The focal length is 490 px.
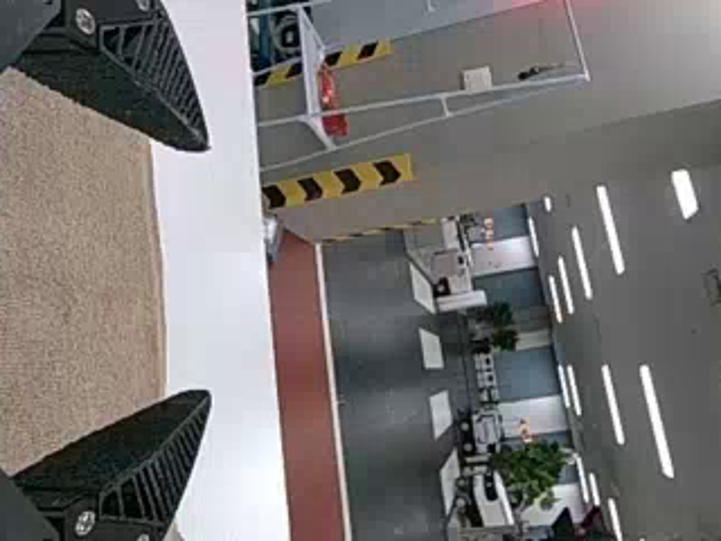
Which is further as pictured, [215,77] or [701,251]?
[701,251]

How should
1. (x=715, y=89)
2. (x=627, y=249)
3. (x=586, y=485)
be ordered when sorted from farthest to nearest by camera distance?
(x=586, y=485)
(x=627, y=249)
(x=715, y=89)

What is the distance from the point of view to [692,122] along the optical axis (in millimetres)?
2021

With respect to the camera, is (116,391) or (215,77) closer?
(116,391)

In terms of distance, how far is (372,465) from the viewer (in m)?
3.692

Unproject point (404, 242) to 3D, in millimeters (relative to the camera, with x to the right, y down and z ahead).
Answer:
(642, -403, 6977)

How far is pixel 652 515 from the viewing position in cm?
637.0

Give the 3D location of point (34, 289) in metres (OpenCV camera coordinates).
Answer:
(-0.163, 0.010, 0.259)

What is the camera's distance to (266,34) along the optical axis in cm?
258.0

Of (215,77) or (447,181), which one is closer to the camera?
(215,77)

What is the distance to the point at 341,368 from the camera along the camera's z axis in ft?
11.256

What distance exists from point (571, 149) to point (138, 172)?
7.171 ft

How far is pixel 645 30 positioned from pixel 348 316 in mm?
2632

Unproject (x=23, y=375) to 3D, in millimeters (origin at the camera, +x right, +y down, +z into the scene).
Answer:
(-158, 49, 244)

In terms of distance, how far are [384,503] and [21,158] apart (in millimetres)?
3961

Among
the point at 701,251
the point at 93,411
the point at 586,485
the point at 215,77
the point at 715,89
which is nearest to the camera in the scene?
the point at 93,411

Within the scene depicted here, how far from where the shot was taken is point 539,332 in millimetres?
10896

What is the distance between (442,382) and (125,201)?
7.950 m

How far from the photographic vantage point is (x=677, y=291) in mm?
4225

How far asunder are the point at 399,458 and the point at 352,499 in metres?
1.367

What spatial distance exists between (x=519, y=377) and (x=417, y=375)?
583.9 cm

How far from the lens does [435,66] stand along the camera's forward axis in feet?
7.454

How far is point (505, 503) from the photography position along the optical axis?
639.7 cm
